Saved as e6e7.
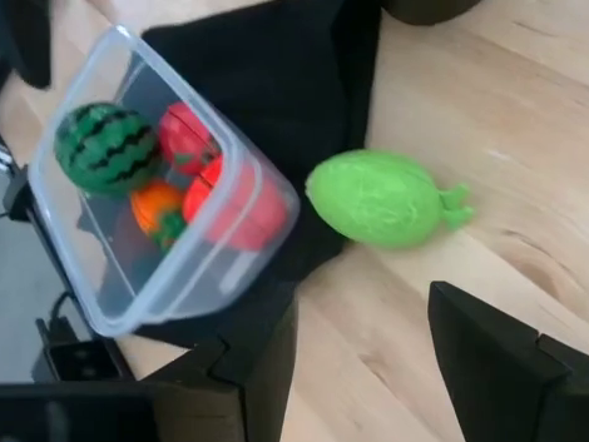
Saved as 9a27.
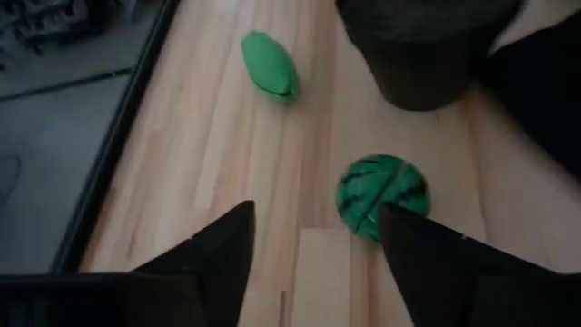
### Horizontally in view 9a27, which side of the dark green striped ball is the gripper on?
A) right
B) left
B

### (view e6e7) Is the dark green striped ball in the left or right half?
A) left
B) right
A

